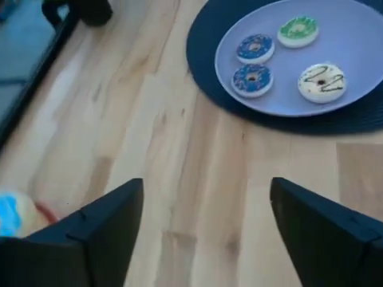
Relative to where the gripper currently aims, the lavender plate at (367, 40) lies 0.201 meters to the right and 0.070 meters up.
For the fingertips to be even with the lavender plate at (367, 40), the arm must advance 0.227 meters.
